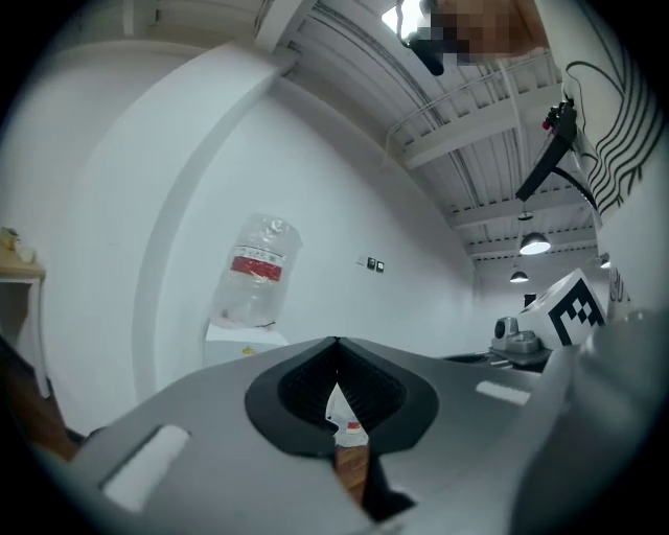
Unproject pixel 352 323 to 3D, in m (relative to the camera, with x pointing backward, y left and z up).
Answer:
(-1.119, -0.131, -0.427)

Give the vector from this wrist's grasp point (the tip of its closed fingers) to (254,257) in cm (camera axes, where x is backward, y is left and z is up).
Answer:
(-41.8, 29.6, 8.2)

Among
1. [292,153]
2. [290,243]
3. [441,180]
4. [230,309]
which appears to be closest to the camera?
[230,309]

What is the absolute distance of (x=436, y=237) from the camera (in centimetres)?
211.8

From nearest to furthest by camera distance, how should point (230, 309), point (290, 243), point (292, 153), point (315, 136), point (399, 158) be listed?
point (230, 309) < point (290, 243) < point (292, 153) < point (315, 136) < point (399, 158)

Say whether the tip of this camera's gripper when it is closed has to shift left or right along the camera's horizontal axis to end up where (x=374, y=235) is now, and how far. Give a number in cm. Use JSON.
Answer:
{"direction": "right", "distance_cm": 33.4}

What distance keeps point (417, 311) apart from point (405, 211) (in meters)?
1.159

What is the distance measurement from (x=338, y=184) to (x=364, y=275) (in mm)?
736

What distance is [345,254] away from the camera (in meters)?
1.125

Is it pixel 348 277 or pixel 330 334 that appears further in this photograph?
pixel 348 277

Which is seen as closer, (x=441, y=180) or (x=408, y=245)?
(x=408, y=245)

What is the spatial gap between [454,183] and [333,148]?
2.054 m

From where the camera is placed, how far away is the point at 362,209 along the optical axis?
1263 millimetres

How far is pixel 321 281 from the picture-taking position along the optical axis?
0.998 meters

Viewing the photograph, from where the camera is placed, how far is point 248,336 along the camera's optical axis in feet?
1.573

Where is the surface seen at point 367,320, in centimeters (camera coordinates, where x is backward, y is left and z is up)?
(-120.5, -25.8, -43.6)

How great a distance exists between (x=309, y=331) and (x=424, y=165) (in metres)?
2.459

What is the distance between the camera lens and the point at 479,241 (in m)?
3.301

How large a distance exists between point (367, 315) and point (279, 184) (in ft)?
3.671

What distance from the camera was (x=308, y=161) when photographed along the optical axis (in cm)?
99.6

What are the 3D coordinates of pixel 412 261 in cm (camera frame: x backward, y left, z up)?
(-165.4, -86.1, 4.4)

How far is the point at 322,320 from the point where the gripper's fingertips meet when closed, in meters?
0.923

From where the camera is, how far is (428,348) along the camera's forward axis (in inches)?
70.75

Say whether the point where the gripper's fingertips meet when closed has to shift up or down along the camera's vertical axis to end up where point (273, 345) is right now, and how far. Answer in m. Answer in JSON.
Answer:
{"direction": "down", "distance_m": 0.226}

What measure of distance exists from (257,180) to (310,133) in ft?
2.119

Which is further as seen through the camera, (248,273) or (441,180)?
(441,180)

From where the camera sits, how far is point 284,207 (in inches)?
34.72
